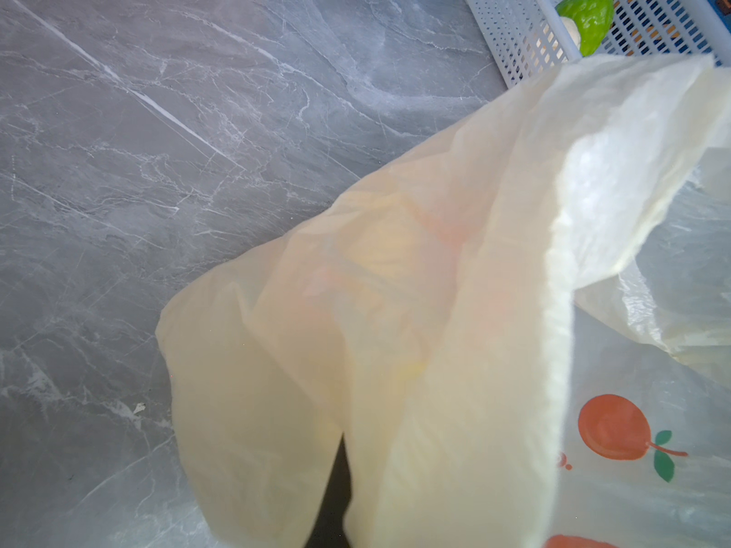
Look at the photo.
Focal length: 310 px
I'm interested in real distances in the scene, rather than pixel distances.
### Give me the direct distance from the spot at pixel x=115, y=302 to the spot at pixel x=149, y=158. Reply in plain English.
It comes to 127 mm.

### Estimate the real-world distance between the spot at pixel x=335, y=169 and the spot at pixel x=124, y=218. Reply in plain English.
The distance is about 193 mm.

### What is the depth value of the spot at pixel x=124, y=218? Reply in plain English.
Its depth is about 259 mm.

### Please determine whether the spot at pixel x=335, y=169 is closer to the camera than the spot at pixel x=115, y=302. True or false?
false

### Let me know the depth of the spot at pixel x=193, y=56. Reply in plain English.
Estimated at 321 mm.

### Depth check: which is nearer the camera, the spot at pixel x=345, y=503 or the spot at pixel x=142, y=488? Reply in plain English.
Closer: the spot at pixel x=345, y=503

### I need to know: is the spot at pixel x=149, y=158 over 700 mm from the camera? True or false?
false

